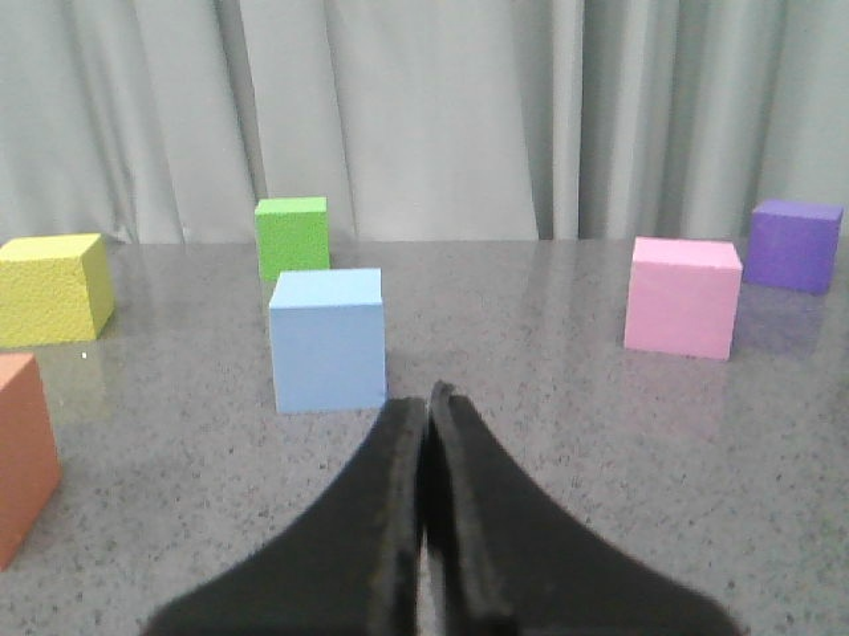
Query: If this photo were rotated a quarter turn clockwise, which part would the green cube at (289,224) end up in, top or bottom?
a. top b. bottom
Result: a
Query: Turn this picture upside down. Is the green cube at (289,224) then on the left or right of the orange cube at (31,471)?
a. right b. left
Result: b
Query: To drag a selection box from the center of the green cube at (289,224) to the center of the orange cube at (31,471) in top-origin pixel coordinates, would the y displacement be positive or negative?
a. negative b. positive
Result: b
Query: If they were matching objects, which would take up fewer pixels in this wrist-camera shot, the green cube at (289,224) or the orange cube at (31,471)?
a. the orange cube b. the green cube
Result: b
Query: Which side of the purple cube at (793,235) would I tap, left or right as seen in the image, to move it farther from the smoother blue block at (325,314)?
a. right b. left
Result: b
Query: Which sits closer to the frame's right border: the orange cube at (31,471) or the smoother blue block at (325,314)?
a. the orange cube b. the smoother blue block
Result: b
